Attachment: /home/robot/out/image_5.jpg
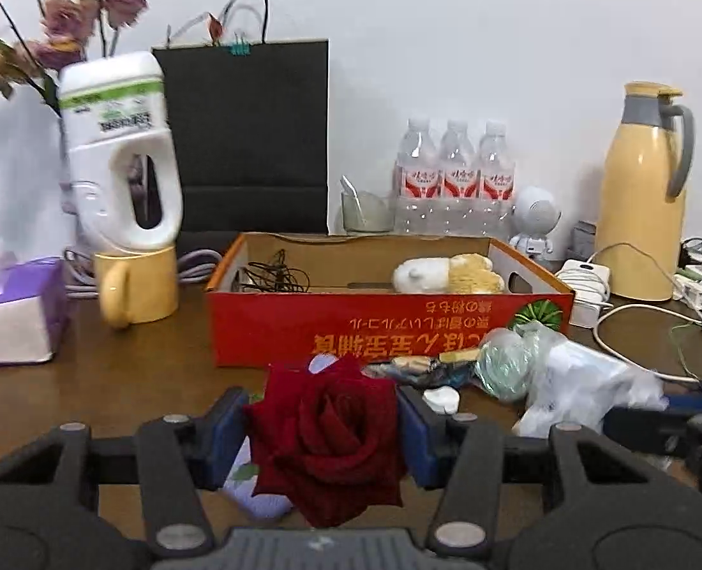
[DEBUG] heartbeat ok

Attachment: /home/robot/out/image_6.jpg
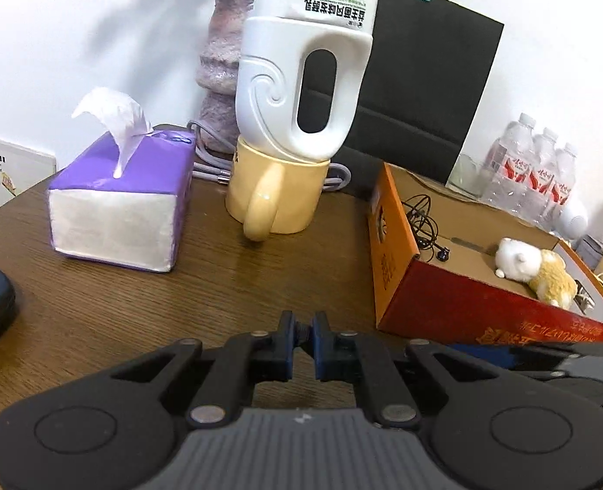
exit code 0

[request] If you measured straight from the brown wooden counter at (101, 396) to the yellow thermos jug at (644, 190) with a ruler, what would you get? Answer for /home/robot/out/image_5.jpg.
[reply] The distance from the brown wooden counter at (101, 396) to the yellow thermos jug at (644, 190) is 676 millimetres.
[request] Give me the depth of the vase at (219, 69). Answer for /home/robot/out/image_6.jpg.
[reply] From where the picture was taken, the vase at (219, 69) is about 386 millimetres away.
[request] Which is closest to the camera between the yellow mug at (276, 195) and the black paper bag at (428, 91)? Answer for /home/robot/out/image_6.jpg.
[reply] Looking at the yellow mug at (276, 195) and the black paper bag at (428, 91), the camera sits closer to the yellow mug.
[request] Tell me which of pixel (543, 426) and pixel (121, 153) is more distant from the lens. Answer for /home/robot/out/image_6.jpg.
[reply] From the camera's viewpoint, the farther of pixel (543, 426) and pixel (121, 153) is pixel (121, 153).
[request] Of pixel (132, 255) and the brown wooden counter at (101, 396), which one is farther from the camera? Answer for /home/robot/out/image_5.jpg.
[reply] As for the brown wooden counter at (101, 396) and pixel (132, 255), the farther away is pixel (132, 255).
